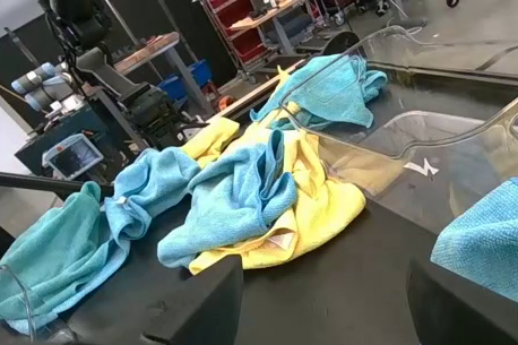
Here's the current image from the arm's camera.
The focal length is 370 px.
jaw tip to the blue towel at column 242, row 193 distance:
313 mm.
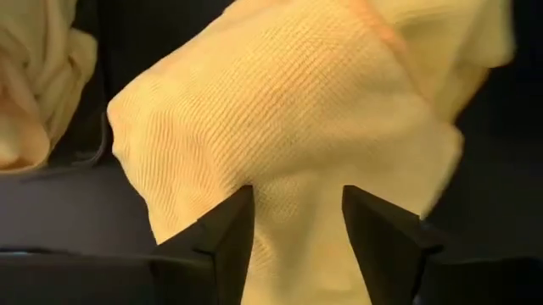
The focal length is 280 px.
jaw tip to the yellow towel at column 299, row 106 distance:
38 mm.
